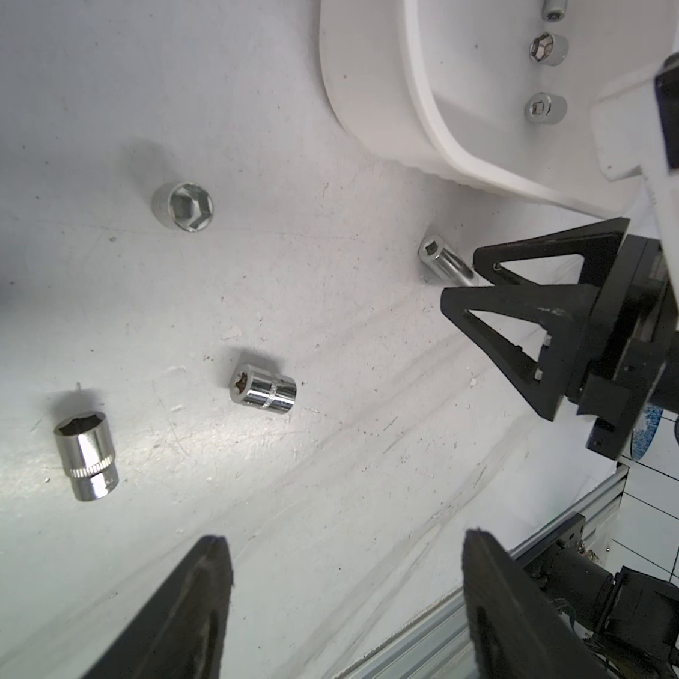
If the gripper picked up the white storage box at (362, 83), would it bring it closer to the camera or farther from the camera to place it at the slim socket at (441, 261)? farther
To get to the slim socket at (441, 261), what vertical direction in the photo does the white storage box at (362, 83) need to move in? down
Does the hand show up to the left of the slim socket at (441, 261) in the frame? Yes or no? yes
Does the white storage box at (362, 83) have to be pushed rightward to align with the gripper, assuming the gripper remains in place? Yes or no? no
